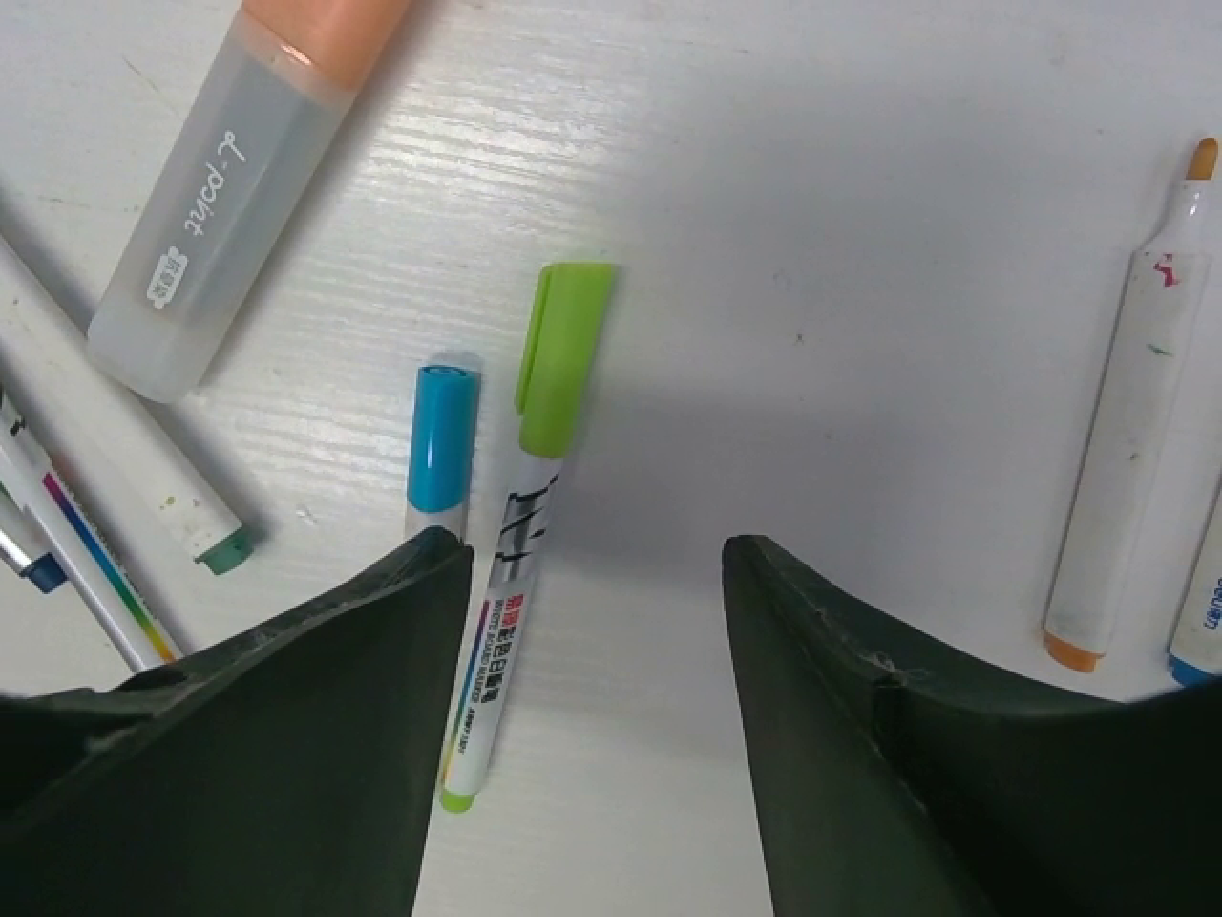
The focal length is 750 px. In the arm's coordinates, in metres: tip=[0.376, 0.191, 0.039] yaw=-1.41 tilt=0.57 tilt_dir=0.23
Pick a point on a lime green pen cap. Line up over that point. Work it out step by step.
Lime green pen cap: pixel (575, 291)
Going straight down, the gripper lands at: (599, 505)
Gap right in the image: about -0.004 m
Gap up in the image: about 0.048 m
Image right, in the arm's axes = (cos(yaw), sin(yaw)) = (cos(-1.41), sin(-1.41)) = (0.160, -0.987)
Image up, in the arm's axes = (-sin(yaw), cos(yaw)) = (0.987, 0.160)
Move = gap right * image right + gap up * image up = -0.004 * (0.160, -0.987) + 0.048 * (0.987, 0.160) = (0.047, 0.012) m
New position = tip + move = (0.376, 0.191) + (0.047, 0.012) = (0.423, 0.203) m
Length of the move = sqrt(0.047^2 + 0.012^2) = 0.049 m
Lined up before the move (within 0.02 m)? 0.049 >= 0.02, so no
